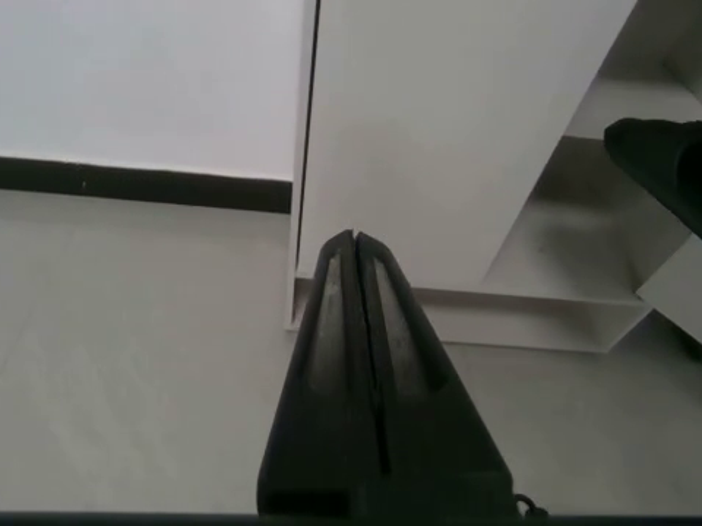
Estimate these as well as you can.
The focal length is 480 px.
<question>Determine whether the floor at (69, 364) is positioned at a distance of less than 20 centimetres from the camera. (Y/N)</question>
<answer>N</answer>
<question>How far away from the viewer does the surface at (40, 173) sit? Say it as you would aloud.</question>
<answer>fifty-seven centimetres</answer>
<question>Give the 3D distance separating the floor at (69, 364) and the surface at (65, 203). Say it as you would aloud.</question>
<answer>twenty-three centimetres</answer>
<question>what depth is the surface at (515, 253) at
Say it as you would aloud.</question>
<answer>fifty centimetres</answer>
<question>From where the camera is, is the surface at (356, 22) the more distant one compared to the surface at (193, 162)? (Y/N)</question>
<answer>N</answer>
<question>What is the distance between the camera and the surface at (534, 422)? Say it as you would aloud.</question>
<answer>fifty-one centimetres</answer>
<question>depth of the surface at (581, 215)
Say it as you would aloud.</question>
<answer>fifty-five centimetres</answer>
